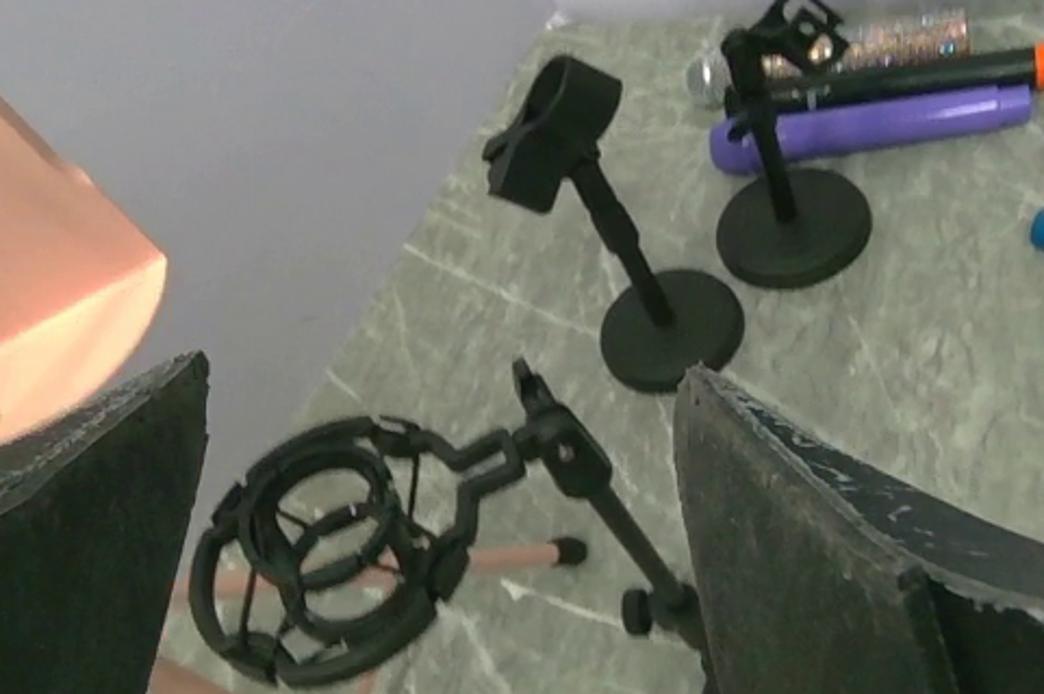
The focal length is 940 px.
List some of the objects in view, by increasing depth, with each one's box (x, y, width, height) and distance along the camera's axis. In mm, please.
black round-base stand: [599, 269, 145, 124]; 687 mm
black round-base stand: [716, 167, 157, 124]; 693 mm
black microphone shock mount: [482, 56, 262, 337]; 699 mm
purple tube: [710, 87, 323, 89]; 733 mm
glitter tube: [686, 9, 284, 99]; 790 mm

